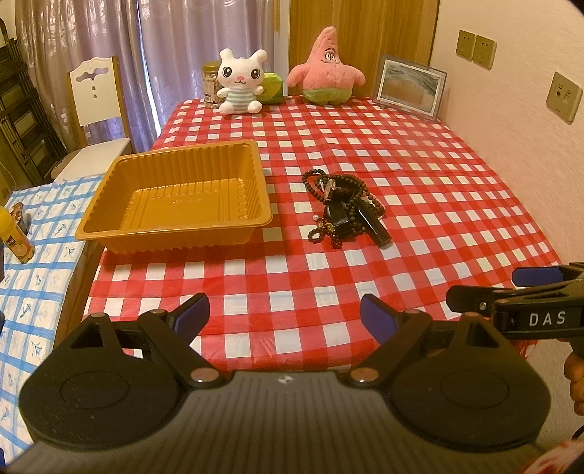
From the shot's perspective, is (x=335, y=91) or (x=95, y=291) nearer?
(x=95, y=291)

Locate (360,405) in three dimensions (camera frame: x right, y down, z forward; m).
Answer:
(0.016, 0.037, 0.048)

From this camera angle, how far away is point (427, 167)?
1.772ft

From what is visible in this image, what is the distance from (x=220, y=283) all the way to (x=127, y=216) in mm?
219

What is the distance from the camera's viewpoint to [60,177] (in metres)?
1.08

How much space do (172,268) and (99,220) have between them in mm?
140

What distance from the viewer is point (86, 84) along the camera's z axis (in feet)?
3.52

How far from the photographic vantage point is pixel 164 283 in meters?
0.33

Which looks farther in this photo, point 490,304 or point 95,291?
point 95,291

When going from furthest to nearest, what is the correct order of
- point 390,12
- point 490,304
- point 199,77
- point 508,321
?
1. point 199,77
2. point 390,12
3. point 490,304
4. point 508,321

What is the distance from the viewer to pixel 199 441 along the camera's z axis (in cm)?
3.7

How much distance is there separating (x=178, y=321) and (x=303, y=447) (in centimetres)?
7.7

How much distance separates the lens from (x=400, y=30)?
65.6 cm

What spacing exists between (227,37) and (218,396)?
174.9 centimetres

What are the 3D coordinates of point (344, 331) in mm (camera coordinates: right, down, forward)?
(67, 113, 288)

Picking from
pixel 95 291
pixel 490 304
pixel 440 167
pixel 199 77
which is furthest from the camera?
pixel 199 77

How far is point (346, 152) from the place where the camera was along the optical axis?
1.855 ft

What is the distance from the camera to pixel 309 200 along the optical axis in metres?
0.45

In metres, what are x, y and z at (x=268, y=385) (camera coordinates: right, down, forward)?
(-0.004, 0.035, 0.055)

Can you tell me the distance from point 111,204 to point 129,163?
9.4 cm

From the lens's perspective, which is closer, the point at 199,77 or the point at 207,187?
the point at 207,187

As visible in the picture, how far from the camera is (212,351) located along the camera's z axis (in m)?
0.27

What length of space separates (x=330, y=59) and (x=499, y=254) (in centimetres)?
66.7
